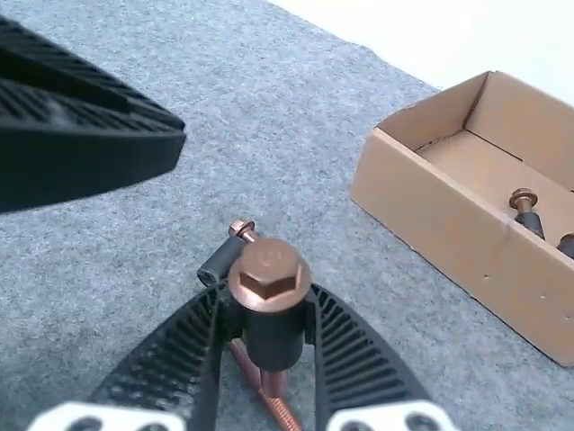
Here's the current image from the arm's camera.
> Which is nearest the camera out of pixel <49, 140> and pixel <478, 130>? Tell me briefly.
Pixel <49, 140> is closer.
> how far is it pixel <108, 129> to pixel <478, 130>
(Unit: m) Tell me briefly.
roughly 0.405 m
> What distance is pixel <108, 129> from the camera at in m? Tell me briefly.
Depth: 0.086 m.
